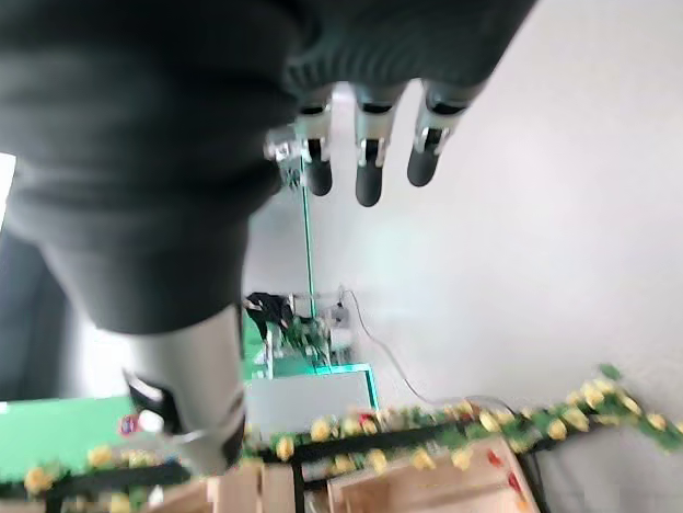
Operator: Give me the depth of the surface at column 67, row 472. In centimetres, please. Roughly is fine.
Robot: That's 57 cm.
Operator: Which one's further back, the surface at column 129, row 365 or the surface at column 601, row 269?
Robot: Looks like the surface at column 601, row 269.
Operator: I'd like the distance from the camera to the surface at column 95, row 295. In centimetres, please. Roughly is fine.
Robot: Approximately 6 cm.
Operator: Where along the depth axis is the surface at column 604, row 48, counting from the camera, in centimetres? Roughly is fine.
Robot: Roughly 89 cm.
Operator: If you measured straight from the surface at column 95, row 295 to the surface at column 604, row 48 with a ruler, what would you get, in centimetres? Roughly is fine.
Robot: Around 119 cm.
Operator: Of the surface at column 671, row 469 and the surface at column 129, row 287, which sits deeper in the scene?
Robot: The farther one is the surface at column 671, row 469.
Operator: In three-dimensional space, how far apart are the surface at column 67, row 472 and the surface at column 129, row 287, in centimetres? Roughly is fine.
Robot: Best guess: 77 cm.
